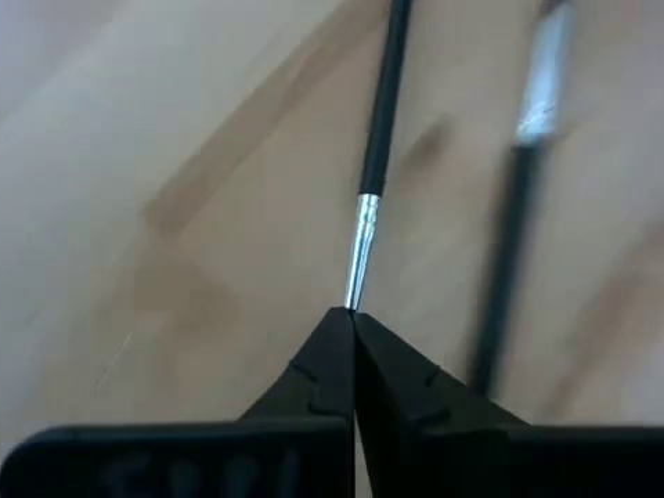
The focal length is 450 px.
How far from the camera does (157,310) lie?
0.11 m

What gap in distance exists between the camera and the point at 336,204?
4.87 inches

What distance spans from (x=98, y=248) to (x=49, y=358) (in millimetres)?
30

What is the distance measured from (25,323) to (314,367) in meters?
0.08

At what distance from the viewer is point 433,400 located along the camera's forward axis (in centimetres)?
6.5

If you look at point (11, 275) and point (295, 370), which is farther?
point (11, 275)

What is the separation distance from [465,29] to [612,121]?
0.05m

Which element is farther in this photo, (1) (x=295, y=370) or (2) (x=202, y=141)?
(2) (x=202, y=141)

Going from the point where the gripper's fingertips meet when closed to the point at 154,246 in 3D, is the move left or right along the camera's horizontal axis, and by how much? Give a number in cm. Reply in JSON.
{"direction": "left", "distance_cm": 5.3}

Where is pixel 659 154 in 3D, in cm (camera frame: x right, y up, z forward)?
(9.9, 2.9, 13.9)

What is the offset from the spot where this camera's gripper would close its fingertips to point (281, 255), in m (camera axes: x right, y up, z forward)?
(-0.019, 0.018, 0.010)

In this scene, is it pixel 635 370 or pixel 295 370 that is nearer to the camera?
pixel 295 370

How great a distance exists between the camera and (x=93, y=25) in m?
0.12

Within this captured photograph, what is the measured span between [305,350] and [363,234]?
4.8 centimetres

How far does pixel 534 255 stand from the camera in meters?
0.13

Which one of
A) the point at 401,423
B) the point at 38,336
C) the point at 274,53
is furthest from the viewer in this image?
the point at 274,53

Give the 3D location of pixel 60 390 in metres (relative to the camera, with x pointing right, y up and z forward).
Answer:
(-0.067, -0.035, 0.107)

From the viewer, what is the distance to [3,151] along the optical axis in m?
0.12

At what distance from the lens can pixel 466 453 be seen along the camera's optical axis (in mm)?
46

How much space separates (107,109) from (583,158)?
0.451ft

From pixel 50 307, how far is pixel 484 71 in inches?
5.45

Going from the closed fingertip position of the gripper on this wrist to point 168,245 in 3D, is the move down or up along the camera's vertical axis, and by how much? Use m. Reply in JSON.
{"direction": "up", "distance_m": 0.021}

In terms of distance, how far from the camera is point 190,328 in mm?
113

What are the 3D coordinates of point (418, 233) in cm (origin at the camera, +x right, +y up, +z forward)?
(2.4, 0.4, 12.5)

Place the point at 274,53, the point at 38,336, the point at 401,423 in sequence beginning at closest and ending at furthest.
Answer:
1. the point at 401,423
2. the point at 38,336
3. the point at 274,53

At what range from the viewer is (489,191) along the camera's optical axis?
0.13m

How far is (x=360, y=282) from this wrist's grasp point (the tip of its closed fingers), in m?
0.01
